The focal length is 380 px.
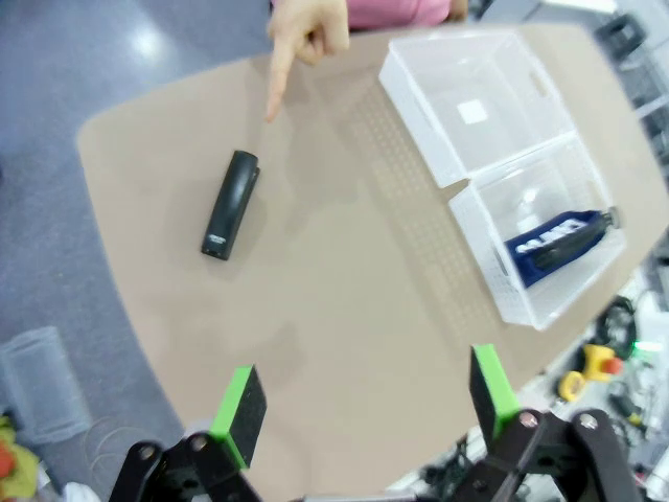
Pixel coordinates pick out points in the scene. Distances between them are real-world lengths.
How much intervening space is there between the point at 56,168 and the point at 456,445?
1.581m

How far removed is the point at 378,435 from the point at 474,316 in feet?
0.677

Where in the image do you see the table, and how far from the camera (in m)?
[346, 314], 0.451 m

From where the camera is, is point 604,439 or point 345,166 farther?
point 345,166

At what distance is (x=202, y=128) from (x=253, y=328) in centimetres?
25.7

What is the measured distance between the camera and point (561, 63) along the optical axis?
68.2cm

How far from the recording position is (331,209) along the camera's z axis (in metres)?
0.469

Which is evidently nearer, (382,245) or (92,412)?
(382,245)

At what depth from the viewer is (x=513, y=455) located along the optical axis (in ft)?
0.248

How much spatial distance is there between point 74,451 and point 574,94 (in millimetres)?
1862

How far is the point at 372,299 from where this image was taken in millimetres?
462

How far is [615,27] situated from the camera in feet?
7.386

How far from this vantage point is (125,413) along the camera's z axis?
1.106 metres

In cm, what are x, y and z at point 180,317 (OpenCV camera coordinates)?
(-17.5, 6.8, 39.8)

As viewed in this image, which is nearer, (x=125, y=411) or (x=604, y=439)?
(x=604, y=439)

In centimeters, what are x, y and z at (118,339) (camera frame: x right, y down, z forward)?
(-75.6, 28.8, 114.9)

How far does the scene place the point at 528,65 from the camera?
0.548 metres

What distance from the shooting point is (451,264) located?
50.2 cm
